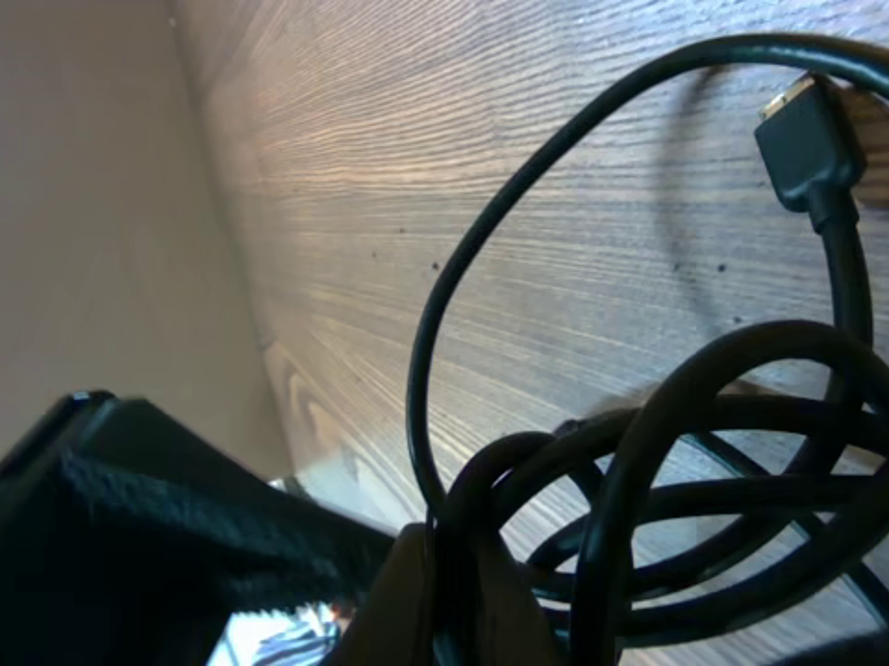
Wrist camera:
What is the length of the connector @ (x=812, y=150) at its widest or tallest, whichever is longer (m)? Around 0.028 meters.
